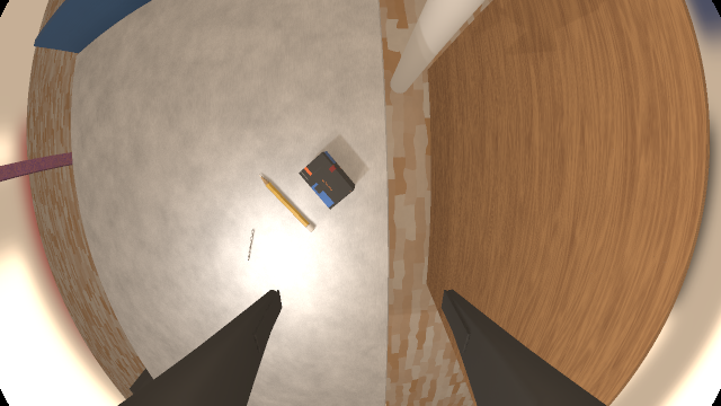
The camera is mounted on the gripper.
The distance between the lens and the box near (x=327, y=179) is 30.6 cm.
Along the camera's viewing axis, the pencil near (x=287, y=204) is 34.6 cm out.
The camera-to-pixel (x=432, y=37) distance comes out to 46.6 cm.
